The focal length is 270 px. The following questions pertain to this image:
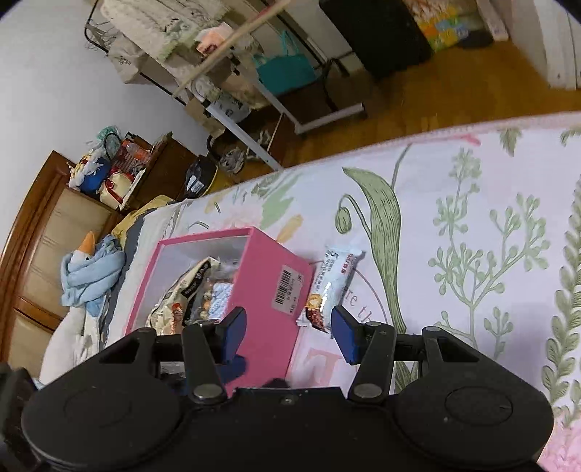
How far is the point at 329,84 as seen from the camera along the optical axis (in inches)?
52.05

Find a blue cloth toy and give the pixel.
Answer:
(91, 275)

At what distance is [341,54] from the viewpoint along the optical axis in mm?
1195

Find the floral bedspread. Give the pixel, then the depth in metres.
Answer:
[472,235], 0.214 metres

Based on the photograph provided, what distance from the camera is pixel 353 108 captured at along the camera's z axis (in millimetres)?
1063

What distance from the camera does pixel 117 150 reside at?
48.45 inches

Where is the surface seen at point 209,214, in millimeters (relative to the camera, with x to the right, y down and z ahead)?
(-175, -90, 601)

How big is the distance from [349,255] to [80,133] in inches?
66.71

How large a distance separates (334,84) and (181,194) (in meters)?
1.067

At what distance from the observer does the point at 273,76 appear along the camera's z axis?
1.150 m

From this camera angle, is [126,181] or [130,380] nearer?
[130,380]

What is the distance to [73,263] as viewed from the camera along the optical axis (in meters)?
0.877

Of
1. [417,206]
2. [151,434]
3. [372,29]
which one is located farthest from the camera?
[372,29]

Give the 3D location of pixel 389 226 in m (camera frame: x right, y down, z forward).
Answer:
(0.114, -0.030, 0.283)

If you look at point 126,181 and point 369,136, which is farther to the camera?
point 126,181

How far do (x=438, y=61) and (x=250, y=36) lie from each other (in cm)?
107.1

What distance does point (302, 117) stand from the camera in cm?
126.2

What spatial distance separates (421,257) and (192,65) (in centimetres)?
139.3

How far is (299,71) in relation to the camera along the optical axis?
117.8 centimetres
